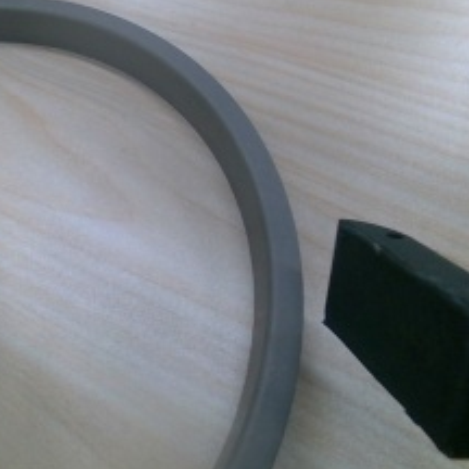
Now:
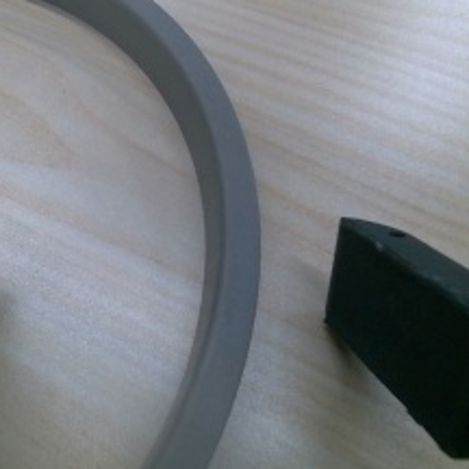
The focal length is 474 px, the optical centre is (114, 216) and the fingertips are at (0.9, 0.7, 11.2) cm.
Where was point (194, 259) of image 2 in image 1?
[245, 306]
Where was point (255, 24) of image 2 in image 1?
[294, 77]
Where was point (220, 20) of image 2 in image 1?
[261, 74]
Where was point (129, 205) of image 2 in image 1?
[185, 256]
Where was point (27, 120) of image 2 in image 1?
[93, 177]
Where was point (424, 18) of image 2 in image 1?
[459, 64]
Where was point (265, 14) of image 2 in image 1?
[305, 66]
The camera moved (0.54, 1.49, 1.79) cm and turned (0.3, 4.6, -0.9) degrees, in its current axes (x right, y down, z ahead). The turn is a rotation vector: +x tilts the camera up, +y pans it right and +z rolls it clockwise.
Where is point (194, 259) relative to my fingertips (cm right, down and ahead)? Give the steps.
In image 1: (245, 306)
Lens distortion: small
With the camera's turn undone = (245, 306) rotated by (-0.3, -4.6, 0.9) degrees = (204, 309)
Parallax in y = 309 − 259 = 50 px
Pixels from centre = 309 − 216 = 93 px
Depth = (focal length × move down − pixels from centre × move ahead) ÷ parallax = (474 × 1.49 − 93 × 1.79) ÷ 50 = (706.26 − 166.47) ÷ 50 = 539.79 ÷ 50 = 10.8 cm
Right of the camera = (x − centre x) × depth ÷ focal length = (194 − 114) × 10.8 ÷ 474 = 1.8 cm
Down from the camera = (y − centre y) × depth ÷ focal length = (259 − 216) × 10.8 ÷ 474 = 1.0 cm
Offset = (right, down, depth) − fingertips = (1.8, 1.0, 10.8) − (0.9, 0.7, 11.2) = (0.9, 0.3, -0.4) cm
Between the fingers? yes
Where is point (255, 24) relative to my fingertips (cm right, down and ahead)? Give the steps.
In image 1: (294, 77)
Lens distortion: small
With the camera's turn undone = (294, 77) rotated by (-0.3, -4.6, 0.9) degrees = (253, 86)
Parallax in y = 86 − 24 = 62 px
Pixels from centre = 86 − 216 = -130 px
Depth = (focal length × move down − pixels from centre × move ahead) ÷ parallax = (474 × 1.49 − (-130) × 1.79) ÷ 62 = (706.26 − (-232.7)) ÷ 62 = 938.96 ÷ 62 = 15.1 cm
Right of the camera = (x − centre x) × depth ÷ focal length = (255 − 114) × 15.1 ÷ 474 = 4.5 cm
Down from the camera = (y − centre y) × depth ÷ focal length = (24 − 216) × 15.1 ÷ 474 = -6.1 cm
Offset = (right, down, depth) − fingertips = (4.5, -6.1, 15.1) − (0.9, 0.7, 11.2) = (3.6, -6.8, 3.9) cm
Between the fingers? no
